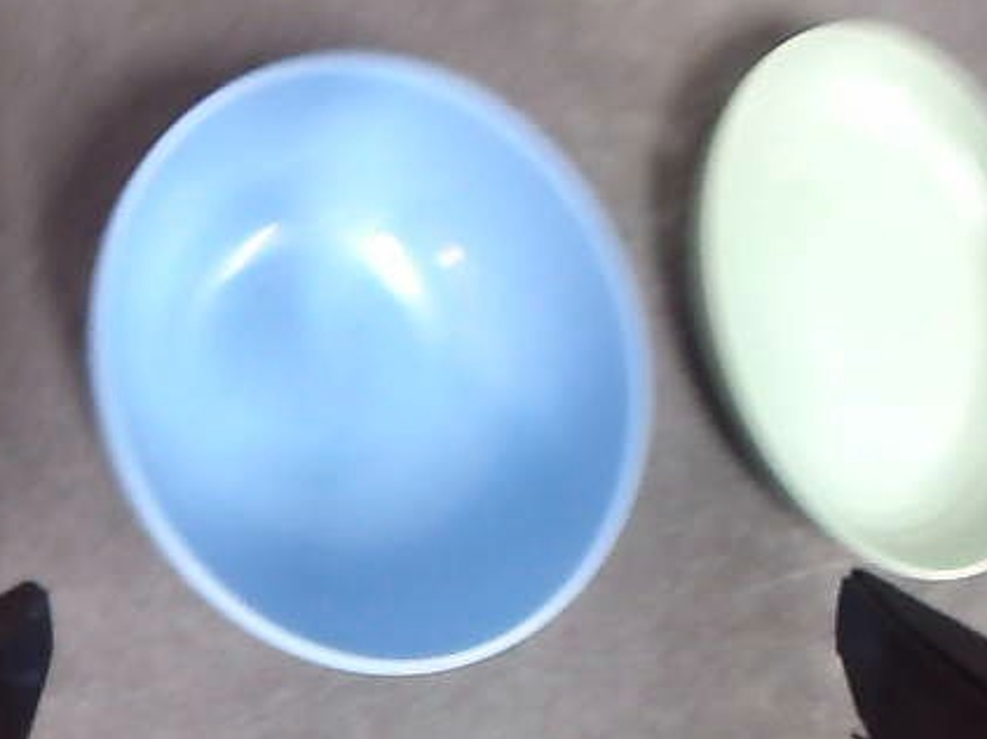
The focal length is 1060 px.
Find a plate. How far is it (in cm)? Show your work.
Position in the image: (889, 294)
Edge pixels: (795, 36), (974, 574)
Size in pixels = √((974 − 795)² + (574 − 36)²) = 567 px
Physical size ≈ 19.7 cm
Depth = focal length × physical size / size in pixels = 1060 × 19.7 / 567 = 36.8 cm
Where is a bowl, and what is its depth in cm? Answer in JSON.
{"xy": [373, 357], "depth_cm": 28.6}
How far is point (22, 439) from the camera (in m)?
0.243
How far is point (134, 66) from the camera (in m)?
0.272
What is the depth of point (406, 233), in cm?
28.4
